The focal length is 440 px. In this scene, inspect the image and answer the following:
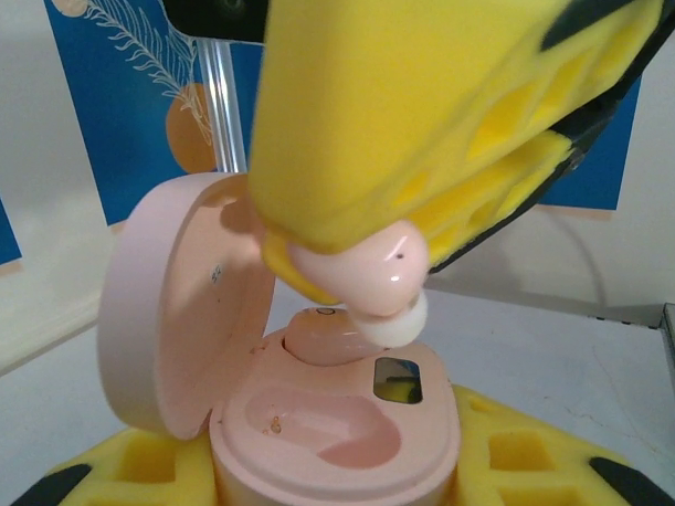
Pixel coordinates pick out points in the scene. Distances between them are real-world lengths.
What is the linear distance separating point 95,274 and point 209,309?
2.177ft

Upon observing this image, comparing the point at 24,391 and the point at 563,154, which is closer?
the point at 563,154

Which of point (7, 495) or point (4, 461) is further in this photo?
point (4, 461)

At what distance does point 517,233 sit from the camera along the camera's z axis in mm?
655

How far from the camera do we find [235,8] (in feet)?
0.424

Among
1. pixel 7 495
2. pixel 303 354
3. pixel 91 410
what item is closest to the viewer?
pixel 303 354

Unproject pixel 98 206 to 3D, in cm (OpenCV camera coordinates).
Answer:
(-35.7, -7.0, 64.1)

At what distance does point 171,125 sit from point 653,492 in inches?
31.21

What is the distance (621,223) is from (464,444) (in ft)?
2.064

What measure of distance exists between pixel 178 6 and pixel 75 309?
0.622 m

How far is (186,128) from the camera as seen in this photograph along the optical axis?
0.767 m

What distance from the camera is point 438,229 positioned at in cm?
7.2

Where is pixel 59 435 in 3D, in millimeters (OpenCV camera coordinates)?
(-281, 185, 431)

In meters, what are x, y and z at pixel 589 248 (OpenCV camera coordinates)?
(0.356, -0.007, 0.614)

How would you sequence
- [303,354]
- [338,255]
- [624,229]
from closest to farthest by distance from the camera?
[338,255] < [303,354] < [624,229]

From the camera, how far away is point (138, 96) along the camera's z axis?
2.214ft

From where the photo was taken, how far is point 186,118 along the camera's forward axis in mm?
764

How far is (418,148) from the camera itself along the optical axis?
4.5cm

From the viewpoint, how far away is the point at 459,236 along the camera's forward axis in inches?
3.36

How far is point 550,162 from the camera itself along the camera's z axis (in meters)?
0.089

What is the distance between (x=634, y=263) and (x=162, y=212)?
0.684 m

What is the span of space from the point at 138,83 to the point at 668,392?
79.9 cm

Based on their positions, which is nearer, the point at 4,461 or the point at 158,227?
the point at 158,227
